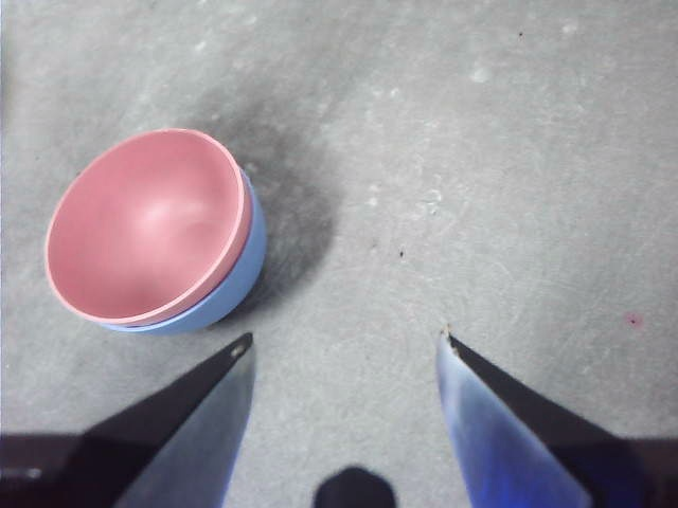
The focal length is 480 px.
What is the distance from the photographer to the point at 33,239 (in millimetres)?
474

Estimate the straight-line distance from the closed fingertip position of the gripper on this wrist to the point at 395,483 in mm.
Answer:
206

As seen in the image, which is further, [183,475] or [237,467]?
[237,467]

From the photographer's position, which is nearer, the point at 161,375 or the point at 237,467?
the point at 237,467

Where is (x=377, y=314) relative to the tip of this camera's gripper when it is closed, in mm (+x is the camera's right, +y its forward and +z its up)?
(22, 216, -20)

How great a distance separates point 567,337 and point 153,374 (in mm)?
304

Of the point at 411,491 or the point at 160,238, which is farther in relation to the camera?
the point at 160,238

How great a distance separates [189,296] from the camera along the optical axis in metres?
0.291

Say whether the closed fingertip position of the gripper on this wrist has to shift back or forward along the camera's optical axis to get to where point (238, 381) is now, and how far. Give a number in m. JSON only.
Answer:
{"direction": "back", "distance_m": 0.022}

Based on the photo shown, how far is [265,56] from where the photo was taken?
0.511 meters

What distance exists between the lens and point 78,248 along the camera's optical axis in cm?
35.5

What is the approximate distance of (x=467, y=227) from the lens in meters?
0.363

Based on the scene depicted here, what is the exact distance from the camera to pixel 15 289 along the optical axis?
450 mm

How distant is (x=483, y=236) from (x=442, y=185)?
0.186 feet

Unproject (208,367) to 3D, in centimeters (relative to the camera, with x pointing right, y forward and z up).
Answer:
(-3.1, 10.5, -2.5)

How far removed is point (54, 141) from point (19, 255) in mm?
142

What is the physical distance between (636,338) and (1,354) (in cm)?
50.0

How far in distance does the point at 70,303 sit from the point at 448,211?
272 mm

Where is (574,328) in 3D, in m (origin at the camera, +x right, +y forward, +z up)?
(0.147, 0.312, -0.050)

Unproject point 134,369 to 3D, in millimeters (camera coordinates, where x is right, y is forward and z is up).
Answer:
(-170, 381, -94)

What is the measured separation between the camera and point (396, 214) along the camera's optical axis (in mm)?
383

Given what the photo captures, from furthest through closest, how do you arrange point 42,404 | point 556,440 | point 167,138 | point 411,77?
point 411,77 → point 42,404 → point 167,138 → point 556,440

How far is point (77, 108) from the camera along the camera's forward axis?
550 mm

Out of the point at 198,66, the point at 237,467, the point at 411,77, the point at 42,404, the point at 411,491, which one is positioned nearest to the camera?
the point at 411,491

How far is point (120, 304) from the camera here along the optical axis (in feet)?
1.150

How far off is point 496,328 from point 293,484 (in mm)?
169

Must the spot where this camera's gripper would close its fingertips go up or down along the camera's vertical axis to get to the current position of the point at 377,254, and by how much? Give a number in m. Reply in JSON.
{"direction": "up", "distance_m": 0.024}
